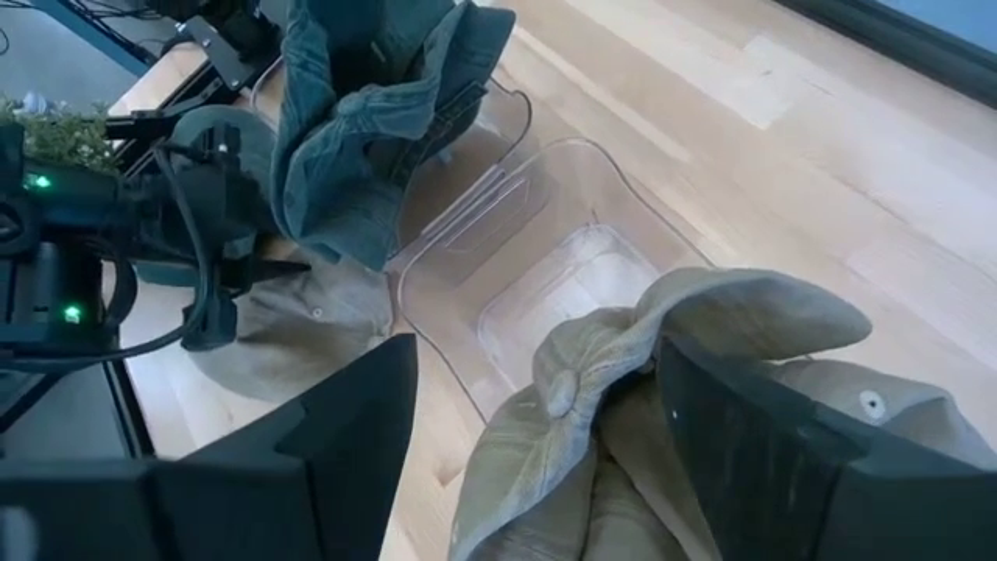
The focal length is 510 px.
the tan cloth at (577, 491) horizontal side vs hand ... right
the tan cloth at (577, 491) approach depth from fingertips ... 8 centimeters
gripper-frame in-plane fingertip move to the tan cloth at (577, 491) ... right by 2 centimeters and down by 11 centimeters
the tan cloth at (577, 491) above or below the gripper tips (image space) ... below
